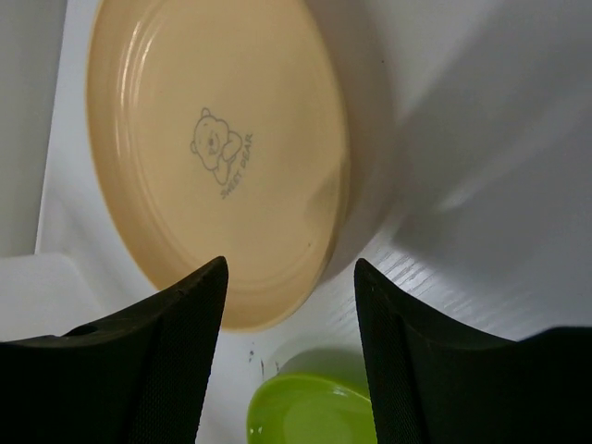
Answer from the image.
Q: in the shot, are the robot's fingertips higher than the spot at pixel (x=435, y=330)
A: yes
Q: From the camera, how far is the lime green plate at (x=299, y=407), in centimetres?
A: 21.5
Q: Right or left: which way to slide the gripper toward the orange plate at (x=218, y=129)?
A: left
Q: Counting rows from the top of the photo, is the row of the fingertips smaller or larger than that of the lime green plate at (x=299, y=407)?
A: smaller
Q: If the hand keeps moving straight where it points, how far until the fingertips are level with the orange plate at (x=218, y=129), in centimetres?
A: 8.9
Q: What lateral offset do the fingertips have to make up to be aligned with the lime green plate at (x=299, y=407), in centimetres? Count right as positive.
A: 0.3
